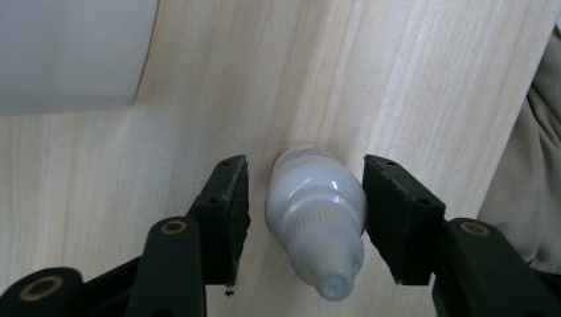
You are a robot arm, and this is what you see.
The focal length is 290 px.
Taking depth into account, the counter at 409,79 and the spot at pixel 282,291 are 11.8 cm apart.
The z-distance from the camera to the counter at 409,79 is 12.6 cm.
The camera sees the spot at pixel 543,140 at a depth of 21.1 cm.
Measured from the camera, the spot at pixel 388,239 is 8.0 cm away.
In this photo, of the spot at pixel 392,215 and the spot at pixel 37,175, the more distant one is the spot at pixel 37,175.
